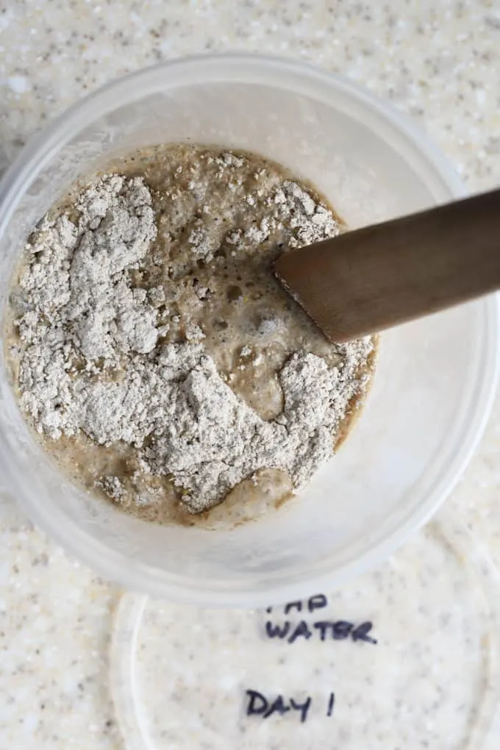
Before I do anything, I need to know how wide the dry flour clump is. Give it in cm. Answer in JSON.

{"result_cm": 7.6}

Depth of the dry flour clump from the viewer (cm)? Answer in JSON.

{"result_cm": 26.8}

